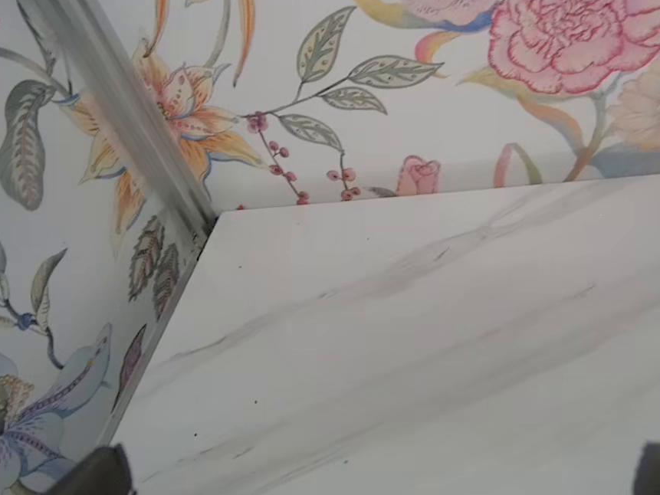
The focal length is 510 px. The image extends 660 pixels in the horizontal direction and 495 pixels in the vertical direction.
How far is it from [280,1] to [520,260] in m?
0.30

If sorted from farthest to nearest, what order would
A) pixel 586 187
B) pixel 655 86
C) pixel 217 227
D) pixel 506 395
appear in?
pixel 217 227
pixel 586 187
pixel 655 86
pixel 506 395

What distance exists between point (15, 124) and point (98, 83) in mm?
91

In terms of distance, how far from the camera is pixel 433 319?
0.44m

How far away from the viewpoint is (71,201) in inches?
19.79

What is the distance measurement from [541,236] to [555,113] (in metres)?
0.11

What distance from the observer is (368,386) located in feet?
1.37

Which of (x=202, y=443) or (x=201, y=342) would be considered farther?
(x=201, y=342)

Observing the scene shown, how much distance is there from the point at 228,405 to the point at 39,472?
166mm

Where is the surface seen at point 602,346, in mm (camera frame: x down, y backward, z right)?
(68, -377, 205)

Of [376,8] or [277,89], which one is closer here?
[376,8]

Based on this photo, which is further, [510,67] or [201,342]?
[201,342]

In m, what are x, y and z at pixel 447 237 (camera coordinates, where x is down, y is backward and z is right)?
(-0.011, -0.494, 0.116)

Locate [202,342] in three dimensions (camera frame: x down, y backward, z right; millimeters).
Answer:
(78, -502, -113)

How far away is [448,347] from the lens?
16.46 inches

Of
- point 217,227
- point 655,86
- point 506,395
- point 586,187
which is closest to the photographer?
point 506,395

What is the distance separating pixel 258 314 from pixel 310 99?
202 mm

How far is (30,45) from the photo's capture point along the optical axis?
0.46 meters

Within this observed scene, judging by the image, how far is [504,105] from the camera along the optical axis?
1.531 ft

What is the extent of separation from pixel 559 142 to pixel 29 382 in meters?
0.51

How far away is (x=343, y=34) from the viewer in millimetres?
454

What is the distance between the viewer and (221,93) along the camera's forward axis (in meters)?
0.53

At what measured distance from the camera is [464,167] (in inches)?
20.78
